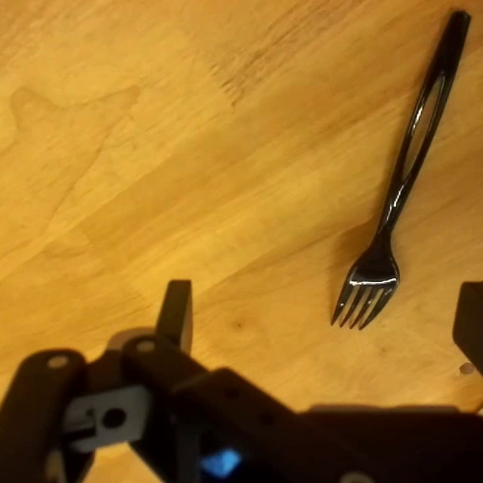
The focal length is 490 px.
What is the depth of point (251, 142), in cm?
25.5
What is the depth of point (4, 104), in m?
0.248
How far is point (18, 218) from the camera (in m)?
0.276
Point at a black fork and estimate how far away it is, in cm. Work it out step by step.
Position in the image: (372, 279)
Edge pixels: (354, 326), (462, 50)
Apparent size = √((462 − 354)² + (326 − 50)²) = 296 px
Actual size ≈ 16.0 cm
Distance from the camera = focal length × actual size / apparent size = 490 × 16.0 / 296 = 26.5 cm
